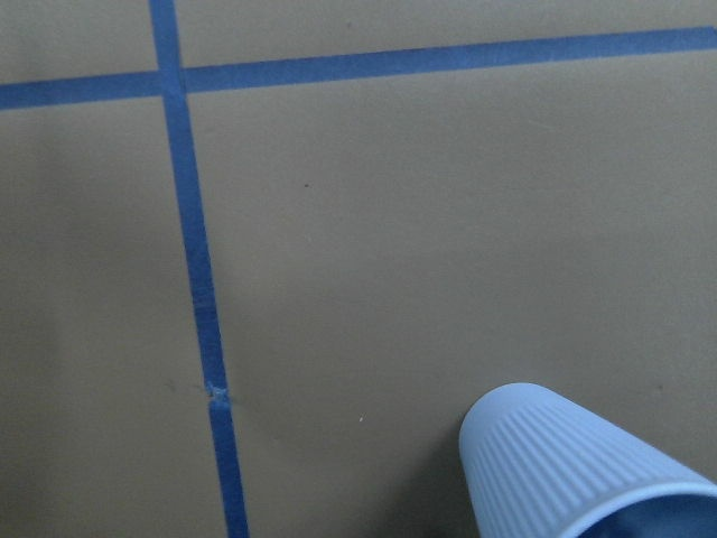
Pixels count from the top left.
camera depth of the point at (123, 485) (cm)	23.4
the point at (142, 253) to the point at (635, 369) dist (cm)	23.1
camera depth of the point at (142, 253) (cm)	22.0
